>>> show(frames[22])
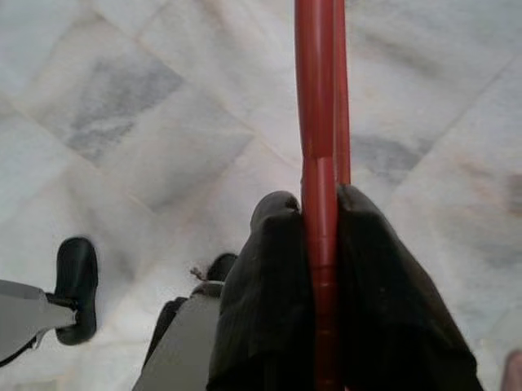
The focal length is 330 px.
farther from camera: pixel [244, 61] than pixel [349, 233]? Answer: yes
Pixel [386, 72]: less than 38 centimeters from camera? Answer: no
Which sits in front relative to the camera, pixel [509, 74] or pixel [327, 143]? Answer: pixel [327, 143]
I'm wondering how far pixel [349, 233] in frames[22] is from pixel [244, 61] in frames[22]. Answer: 65.4 centimeters
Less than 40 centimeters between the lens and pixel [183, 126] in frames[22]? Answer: no
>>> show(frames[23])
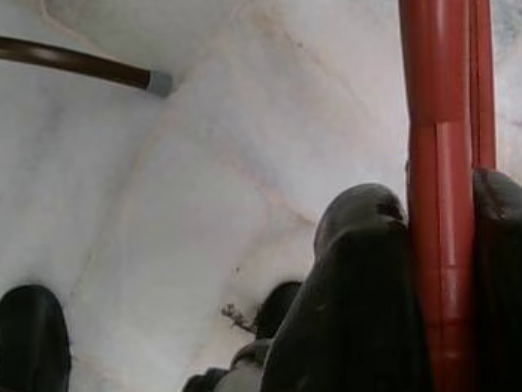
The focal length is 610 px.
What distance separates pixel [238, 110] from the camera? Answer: 64.8 centimeters
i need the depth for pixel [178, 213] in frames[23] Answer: 64.7 centimeters
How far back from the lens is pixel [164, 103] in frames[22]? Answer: 64.9 centimeters
